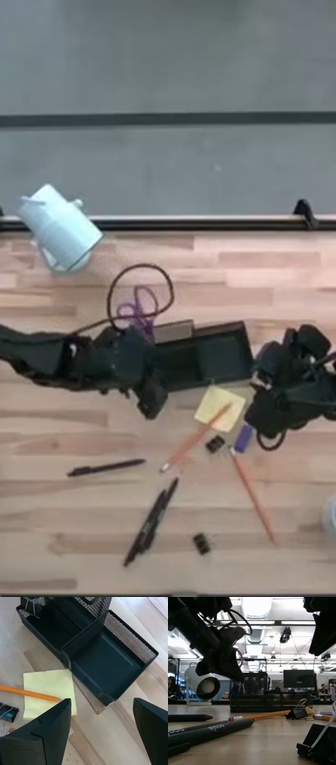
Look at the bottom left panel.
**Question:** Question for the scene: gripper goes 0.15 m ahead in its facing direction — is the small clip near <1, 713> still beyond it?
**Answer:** no

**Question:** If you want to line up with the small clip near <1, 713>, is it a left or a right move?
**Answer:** left

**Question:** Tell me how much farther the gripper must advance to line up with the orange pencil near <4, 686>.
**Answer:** 4.5 in

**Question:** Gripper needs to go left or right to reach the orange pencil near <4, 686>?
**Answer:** left

